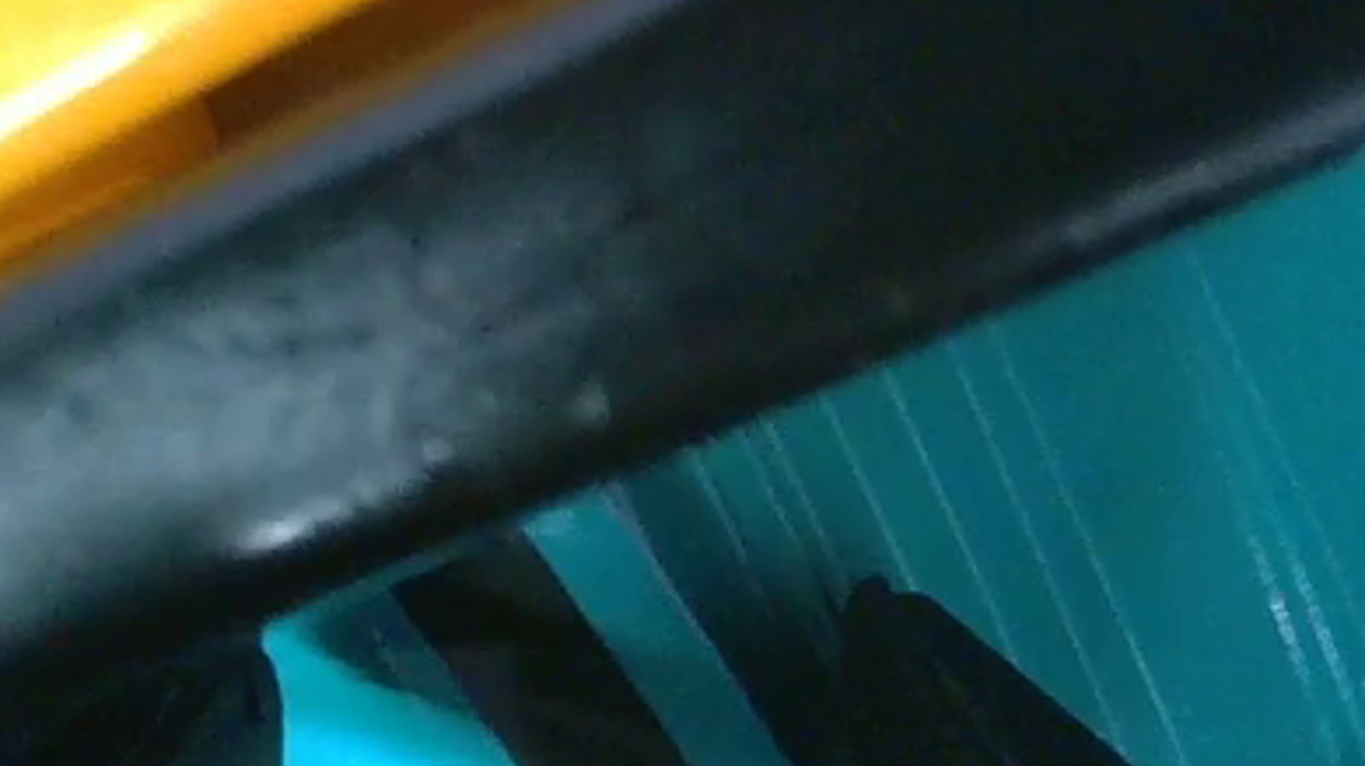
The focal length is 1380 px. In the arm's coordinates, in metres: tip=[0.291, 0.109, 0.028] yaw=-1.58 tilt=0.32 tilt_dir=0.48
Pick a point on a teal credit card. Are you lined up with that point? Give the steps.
Teal credit card: pixel (1300, 494)
Spot straight below the gripper: (573, 636)
Offset right in the picture ~ 0.050 m
Offset up in the picture ~ 0.013 m
Picture right, in the arm's axes = (cos(yaw), sin(yaw)) = (cos(-1.58), sin(-1.58)) = (-0.009, -1.000)
Picture up, in the arm's axes = (-sin(yaw), cos(yaw)) = (1.000, -0.009)
Move = offset right * picture right + offset up * picture up = 0.050 * (-0.009, -1.000) + 0.013 * (1.000, -0.009) = (0.013, -0.050) m
Target = tip + move = (0.291, 0.109) + (0.013, -0.050) = (0.304, 0.059) m
Distance to move = sqrt(0.013**2 + (-0.050)**2) = 0.052 m
Lined up (within 0.02 m)? 0.052 >= 0.02, so no
